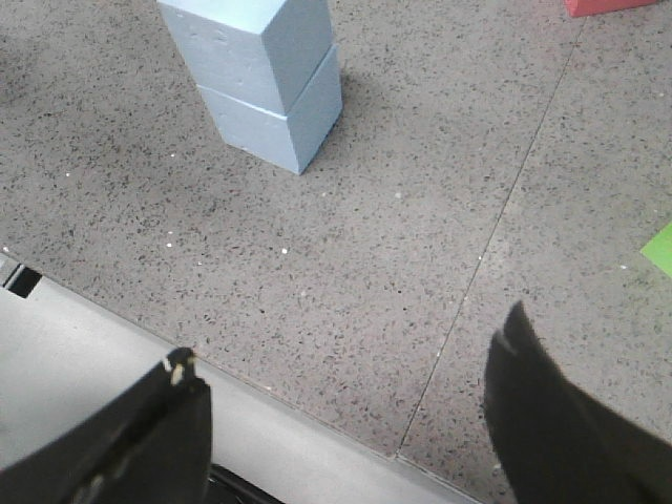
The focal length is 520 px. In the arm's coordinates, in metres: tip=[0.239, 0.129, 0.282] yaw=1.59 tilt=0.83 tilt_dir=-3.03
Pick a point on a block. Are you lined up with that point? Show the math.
Block: at (255, 51)
Going straight down, the gripper lands at: (379, 451)
Offset right in the picture ~ -0.045 m
Offset up in the picture ~ 0.166 m
Picture right, in the arm's axes = (cos(yaw), sin(yaw)) = (cos(1.59), sin(1.59)) = (-0.019, 1.000)
Picture up, in the arm's axes = (-sin(yaw), cos(yaw)) = (-1.000, -0.019)
Move = offset right * picture right + offset up * picture up = -0.045 * (-0.019, 1.000) + 0.166 * (-1.000, -0.019) = (-0.165, -0.048) m
New position = tip + move = (0.239, 0.129) + (-0.165, -0.048) = (0.074, 0.081) m
Length of the move = sqrt((-0.165)**2 + (-0.048)**2) = 0.172 m
Lined up (within 0.02 m)? 0.172 >= 0.02, so no
